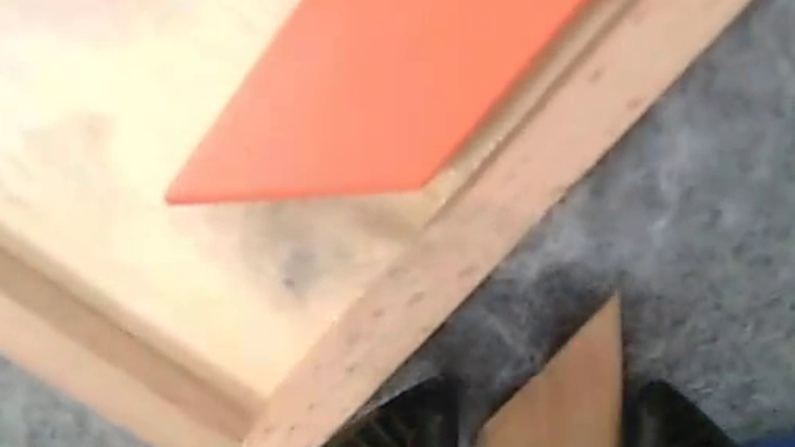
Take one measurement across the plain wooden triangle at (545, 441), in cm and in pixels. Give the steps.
Real span ≈ 2.4 cm
Opposite edges: (477, 443), (620, 440)
Span in pixels = √((620 - 477)² + (443 - 440)²) = 143 px
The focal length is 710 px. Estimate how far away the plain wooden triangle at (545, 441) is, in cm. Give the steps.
Distance = focal length · real span / span in pixels = 710 · 2.4 / 143 = 11.9 cm
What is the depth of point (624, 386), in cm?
12.1
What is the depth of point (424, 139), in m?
0.092
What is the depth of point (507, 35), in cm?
8.7
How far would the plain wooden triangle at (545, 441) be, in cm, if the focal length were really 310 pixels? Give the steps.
Distance = focal length · real span / span in pixels = 310 · 2.4 / 143 = 5.2 cm
